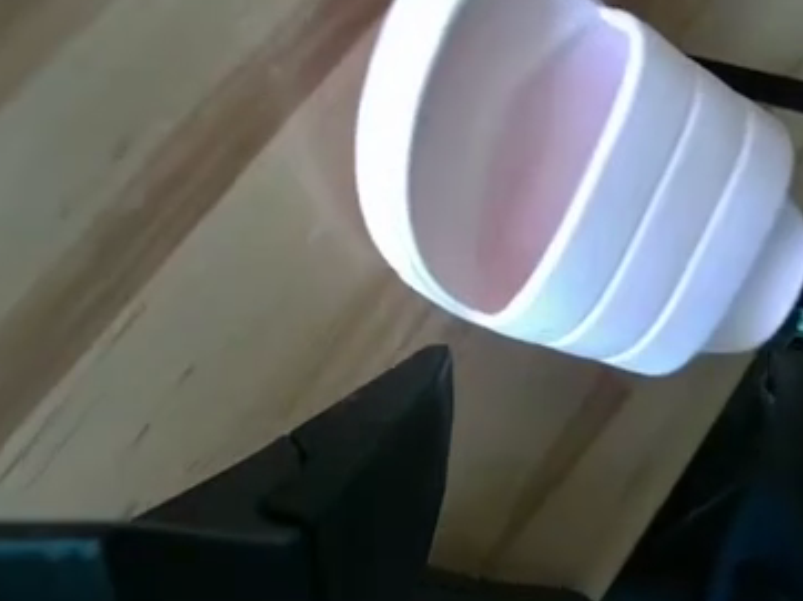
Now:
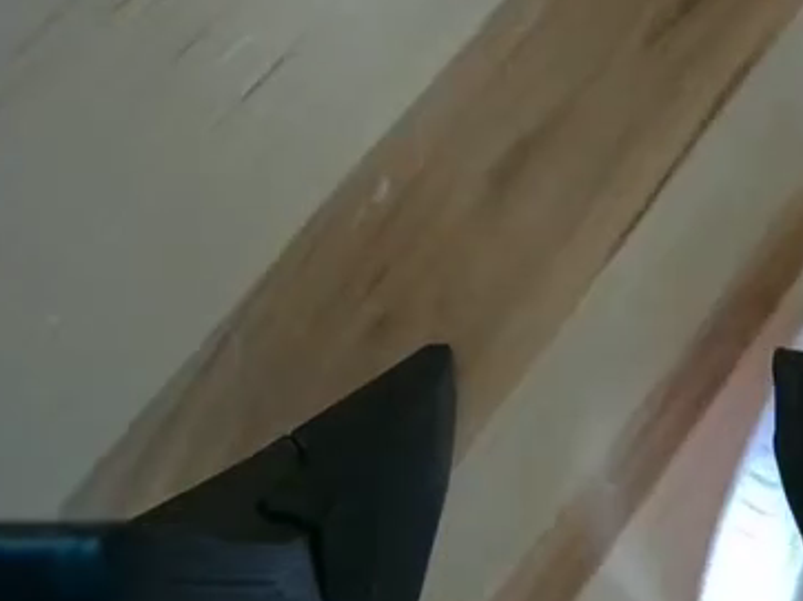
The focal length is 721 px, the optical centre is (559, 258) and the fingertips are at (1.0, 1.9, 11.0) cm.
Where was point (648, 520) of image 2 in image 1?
[318, 108]
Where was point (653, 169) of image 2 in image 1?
out of view
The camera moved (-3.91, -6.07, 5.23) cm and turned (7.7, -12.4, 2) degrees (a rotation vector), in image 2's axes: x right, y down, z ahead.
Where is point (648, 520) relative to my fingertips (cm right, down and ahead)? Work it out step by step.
Match in image 1: (318, 108)
Lens distortion: small
With the camera's turn undone = (318, 108) rotated by (-7.7, 12.4, -2) degrees = (482, 217)
Disparity in y = 217 - 520 = -303 px
Pixels from centre = 217 - 258 = -41 px
Depth = (focal length * move down - pixels from centre * move ahead) / disparity = (721 * (-6.07) - (-41) * 5.23) / (-303) = (-4376.47 - (-214.43)) / (-303) = -4162.04 / (-303) = 13.7 cm
Right of the camera = (x - centre x) * depth / focal length = (648 - 559) * 13.7 / 721 = 1.7 cm
Down from the camera = (y - centre y) * depth / focal length = (520 - 258) * 13.7 / 721 = 5.0 cm
From the fingertips = (right, down, depth) - fingertips = (1.7, 5.0, 13.7) - (1.0, 1.9, 11.0) = (0.7, 3.1, 2.7) cm
Between the fingers? no
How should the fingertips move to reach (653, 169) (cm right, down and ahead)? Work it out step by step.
Match in image 1: out of view, so can't triangulate
Depth by eye: about 11.9 cm
Right of the camera = (x - centre x) * depth / focal length = (653 - 559) * 11.9 / 721 = 1.6 cm
Down from the camera = (y - centre y) * depth / focal length = (169 - 258) * 11.9 / 721 = -1.5 cm
From the fingertips = (right, down, depth) - fingertips = (1.6, -1.5, 11.9) - (1.0, 1.9, 11.0) = (0.6, -3.4, 0.9) cm
Between the fingers? no
